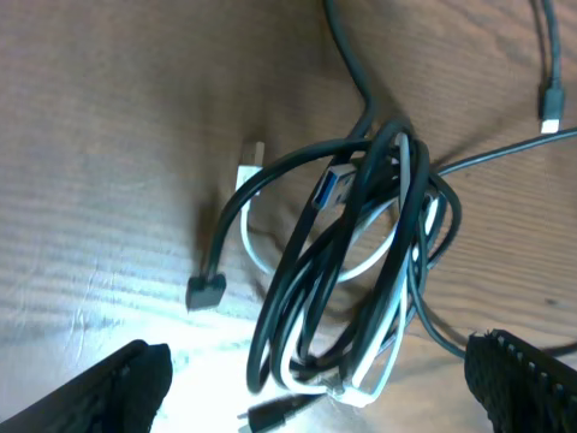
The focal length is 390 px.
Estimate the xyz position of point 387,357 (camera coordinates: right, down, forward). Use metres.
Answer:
(0.060, 0.085, 0.229)

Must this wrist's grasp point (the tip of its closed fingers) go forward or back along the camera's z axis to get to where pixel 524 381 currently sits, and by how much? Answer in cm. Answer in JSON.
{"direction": "back", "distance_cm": 2.7}

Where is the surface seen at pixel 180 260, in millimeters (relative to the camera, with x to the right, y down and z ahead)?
(-54, 22, 201)

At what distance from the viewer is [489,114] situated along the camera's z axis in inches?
8.86

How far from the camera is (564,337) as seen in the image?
256mm

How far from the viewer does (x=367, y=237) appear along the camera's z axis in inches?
8.60

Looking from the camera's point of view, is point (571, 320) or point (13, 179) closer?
point (13, 179)

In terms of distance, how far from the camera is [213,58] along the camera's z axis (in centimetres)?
19.3

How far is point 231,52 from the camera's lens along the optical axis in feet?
0.636

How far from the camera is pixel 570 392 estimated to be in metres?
0.061

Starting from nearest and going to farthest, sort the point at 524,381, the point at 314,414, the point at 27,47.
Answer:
the point at 524,381, the point at 27,47, the point at 314,414

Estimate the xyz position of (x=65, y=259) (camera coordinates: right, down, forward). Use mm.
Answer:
(-105, 20, 191)

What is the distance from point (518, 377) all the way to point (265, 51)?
0.586 ft

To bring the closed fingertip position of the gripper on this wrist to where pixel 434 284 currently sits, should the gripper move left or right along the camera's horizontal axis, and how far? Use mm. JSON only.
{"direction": "right", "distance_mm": 83}

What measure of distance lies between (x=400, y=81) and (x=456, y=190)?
0.072 meters

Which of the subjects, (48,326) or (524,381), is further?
(48,326)

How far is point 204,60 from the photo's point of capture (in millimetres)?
192

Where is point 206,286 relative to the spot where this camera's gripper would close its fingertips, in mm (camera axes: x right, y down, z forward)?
(-47, 1, 105)

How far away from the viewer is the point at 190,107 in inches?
7.61

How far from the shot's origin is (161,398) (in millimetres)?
96

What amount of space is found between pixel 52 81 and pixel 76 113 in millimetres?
16

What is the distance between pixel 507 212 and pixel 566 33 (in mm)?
118

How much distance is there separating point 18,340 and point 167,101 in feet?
0.435

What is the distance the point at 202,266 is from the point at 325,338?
0.263ft

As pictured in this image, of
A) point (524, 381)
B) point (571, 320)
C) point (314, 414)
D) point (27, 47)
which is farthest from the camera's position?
point (571, 320)

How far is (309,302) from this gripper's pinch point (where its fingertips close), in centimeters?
3.8

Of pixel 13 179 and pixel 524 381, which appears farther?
pixel 13 179
